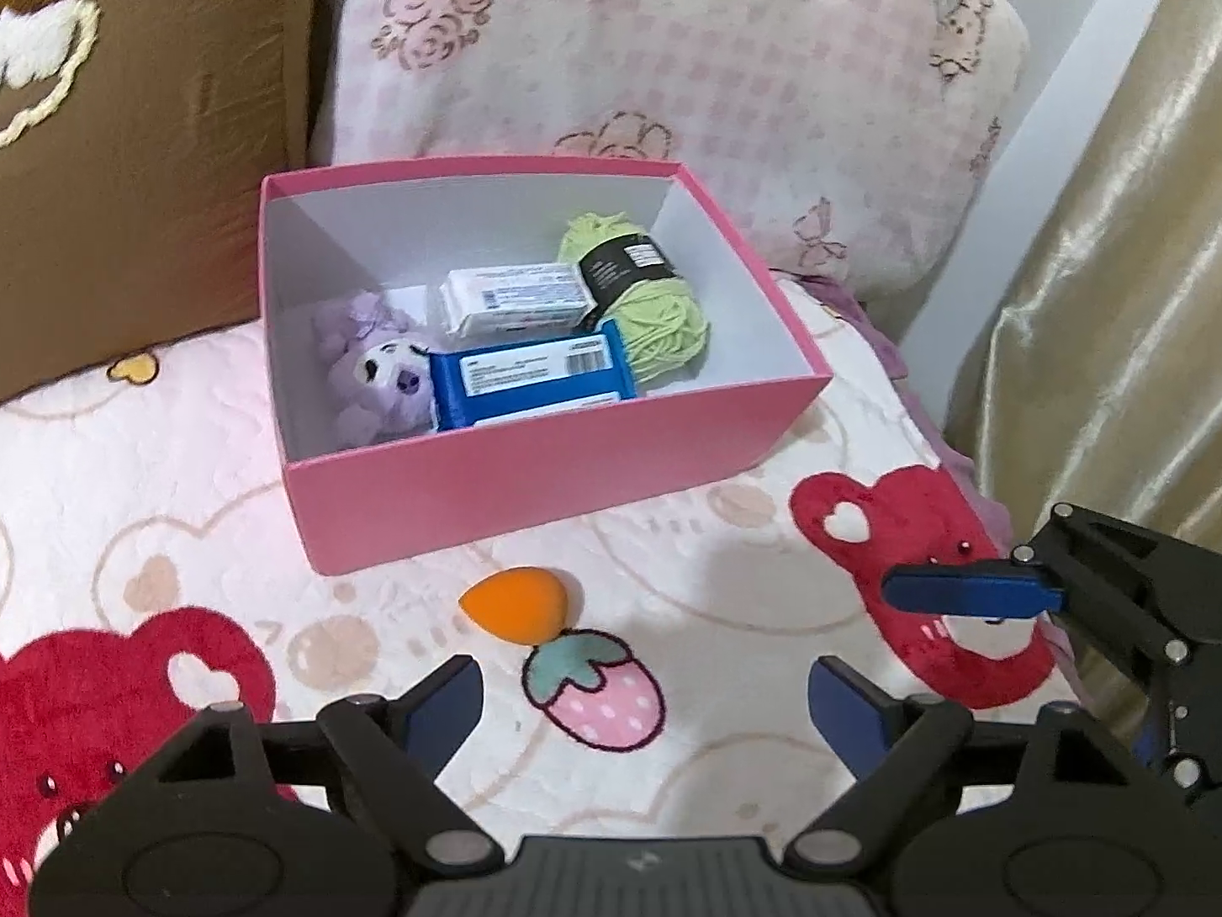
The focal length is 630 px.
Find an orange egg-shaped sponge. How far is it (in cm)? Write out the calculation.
Pixel: (515, 606)
Edge pixels: (459, 606), (570, 606)
Apparent size = 570 - 459 = 111 px
Physical size ~ 5.5 cm
Distance = focal length * physical size / apparent size = 630 * 5.5 / 111 = 31.2 cm
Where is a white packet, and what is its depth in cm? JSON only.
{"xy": [515, 297], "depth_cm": 34.8}
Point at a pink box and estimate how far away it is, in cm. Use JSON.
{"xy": [548, 479], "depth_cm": 30.1}
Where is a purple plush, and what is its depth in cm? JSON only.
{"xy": [378, 370], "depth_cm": 31.3}
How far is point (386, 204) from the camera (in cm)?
32.3
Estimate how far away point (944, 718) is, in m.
0.091
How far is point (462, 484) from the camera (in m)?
0.268
